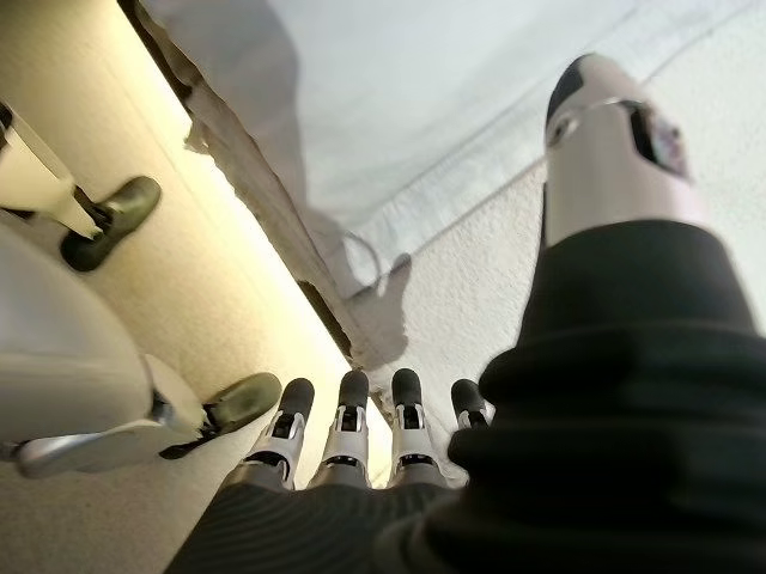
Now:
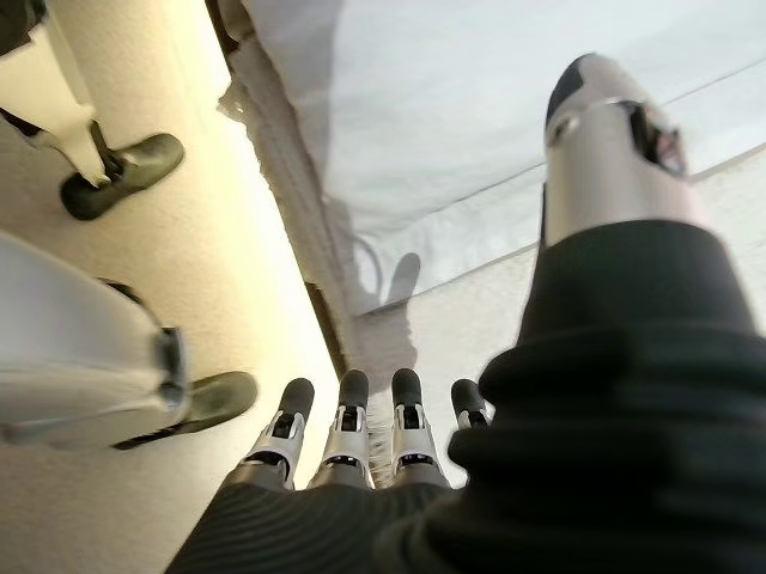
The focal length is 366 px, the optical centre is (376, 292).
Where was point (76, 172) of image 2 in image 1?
[70, 231]
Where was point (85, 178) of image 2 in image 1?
[80, 234]
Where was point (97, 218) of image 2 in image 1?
[98, 266]
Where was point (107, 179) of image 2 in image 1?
[99, 230]
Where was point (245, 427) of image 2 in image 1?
hidden
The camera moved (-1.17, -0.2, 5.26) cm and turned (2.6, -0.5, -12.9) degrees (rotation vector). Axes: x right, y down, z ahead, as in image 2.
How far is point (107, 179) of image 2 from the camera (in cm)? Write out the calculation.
Match in image 1: (99, 230)
Lens distortion: small
Without the rotation = (99, 230) rotated by (-2.6, 0.5, 12.9) degrees = (125, 188)
Disparity in x = 125 − 107 = 18 px
Pixels from centre = 125 − 376 = -251 px
Depth = (focal length × move right − pixels from centre × move ahead) ÷ disparity = (366 × (-1.17) − (-251) × 5.26) ÷ 18 = (-428.22 − (-1320.26)) ÷ 18 = 892.04 ÷ 18 = 49.6 cm
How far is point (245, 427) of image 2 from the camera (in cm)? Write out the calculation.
Match in image 1: hidden, so can't triangulate
Depth ≈ 48.7 cm
